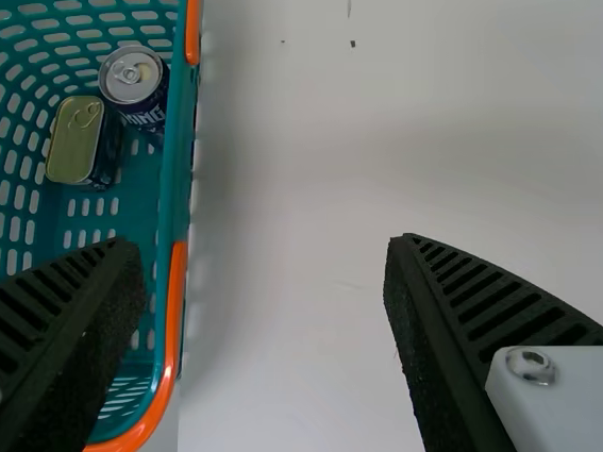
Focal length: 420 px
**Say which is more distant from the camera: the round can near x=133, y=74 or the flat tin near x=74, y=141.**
flat tin

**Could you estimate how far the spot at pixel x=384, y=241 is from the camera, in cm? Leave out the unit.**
30.0

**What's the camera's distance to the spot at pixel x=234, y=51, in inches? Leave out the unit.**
13.4

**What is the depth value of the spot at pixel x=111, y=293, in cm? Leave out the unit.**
9.3

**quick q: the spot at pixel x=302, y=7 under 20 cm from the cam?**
no

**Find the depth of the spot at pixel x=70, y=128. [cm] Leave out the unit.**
44.1

